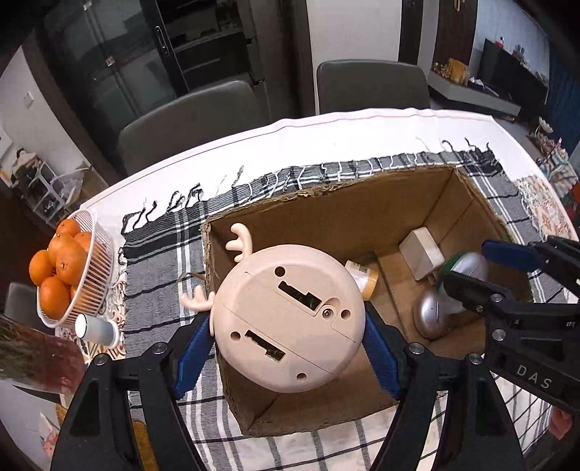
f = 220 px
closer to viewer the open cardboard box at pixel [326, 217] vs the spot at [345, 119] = The open cardboard box at pixel [326, 217]
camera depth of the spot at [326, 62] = 415 mm
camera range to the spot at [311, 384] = 83 mm
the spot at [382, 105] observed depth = 484 mm
